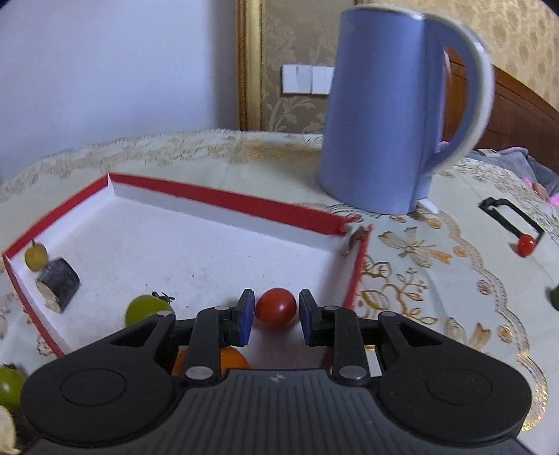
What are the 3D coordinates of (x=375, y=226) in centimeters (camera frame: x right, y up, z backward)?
(10.3, 0.7, -25.8)

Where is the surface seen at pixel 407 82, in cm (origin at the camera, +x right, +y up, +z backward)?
(12.6, 14.3, -19.7)

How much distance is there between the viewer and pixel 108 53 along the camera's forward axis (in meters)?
0.577

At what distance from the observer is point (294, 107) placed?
727mm

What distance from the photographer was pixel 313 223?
0.213m

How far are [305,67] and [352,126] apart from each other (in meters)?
0.547

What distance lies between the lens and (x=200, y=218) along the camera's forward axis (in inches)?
10.01

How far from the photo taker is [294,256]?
0.700 ft

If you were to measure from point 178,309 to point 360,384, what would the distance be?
0.500ft

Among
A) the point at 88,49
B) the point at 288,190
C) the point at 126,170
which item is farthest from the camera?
the point at 88,49

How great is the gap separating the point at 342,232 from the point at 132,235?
0.200 m

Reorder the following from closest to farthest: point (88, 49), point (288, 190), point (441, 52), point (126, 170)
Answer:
point (441, 52), point (288, 190), point (126, 170), point (88, 49)

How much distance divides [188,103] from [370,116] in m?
0.713

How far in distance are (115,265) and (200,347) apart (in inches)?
7.21

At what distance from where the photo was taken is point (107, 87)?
2.122 ft

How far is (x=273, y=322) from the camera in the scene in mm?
148

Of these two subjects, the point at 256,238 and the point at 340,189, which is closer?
the point at 256,238

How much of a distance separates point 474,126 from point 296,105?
0.633 metres

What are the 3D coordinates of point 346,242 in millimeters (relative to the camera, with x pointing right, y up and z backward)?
(57, -8, -206)

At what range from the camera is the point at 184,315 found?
0.556ft

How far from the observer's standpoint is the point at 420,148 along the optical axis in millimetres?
231

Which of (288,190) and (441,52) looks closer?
(441,52)
